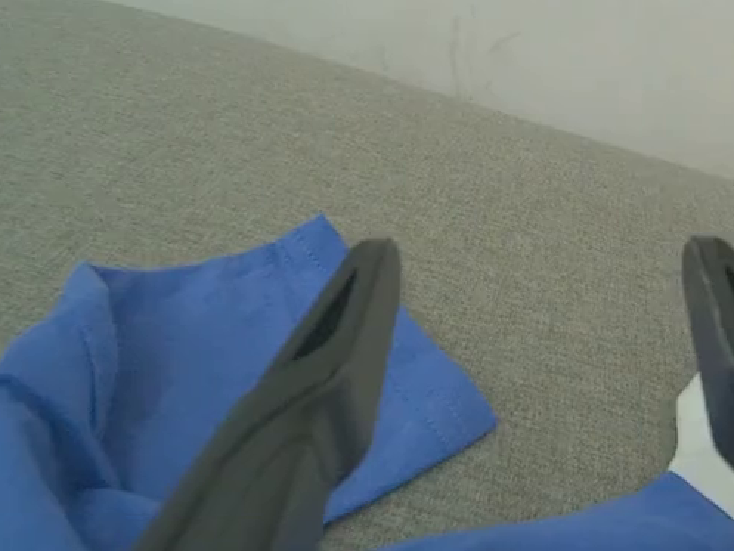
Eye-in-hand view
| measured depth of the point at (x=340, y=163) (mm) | 349 |
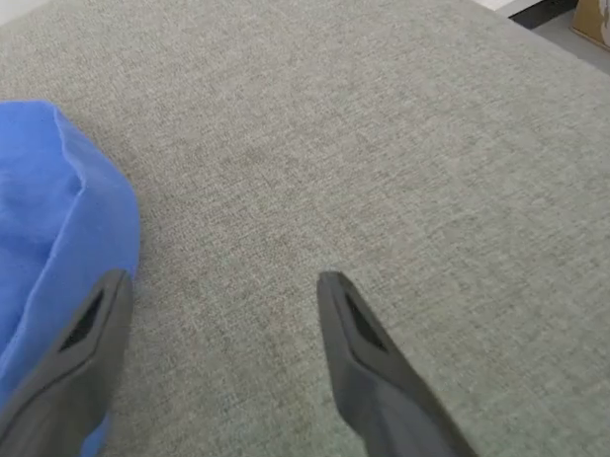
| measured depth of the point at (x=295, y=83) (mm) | 204 |
